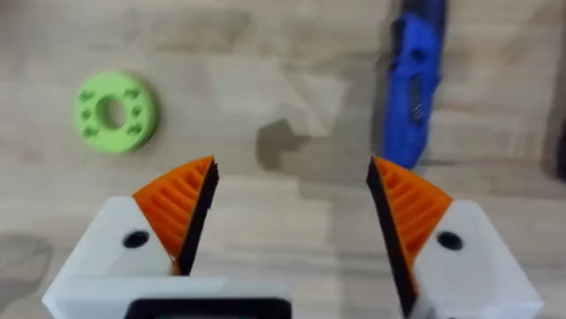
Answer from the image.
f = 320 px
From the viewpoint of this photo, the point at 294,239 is 397 millimetres away.
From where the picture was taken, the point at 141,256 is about 137 millimetres away.
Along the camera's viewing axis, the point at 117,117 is 385 millimetres out.
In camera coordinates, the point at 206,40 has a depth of 375 millimetres.
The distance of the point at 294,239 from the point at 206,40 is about 259 millimetres.
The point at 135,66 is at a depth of 383 millimetres.
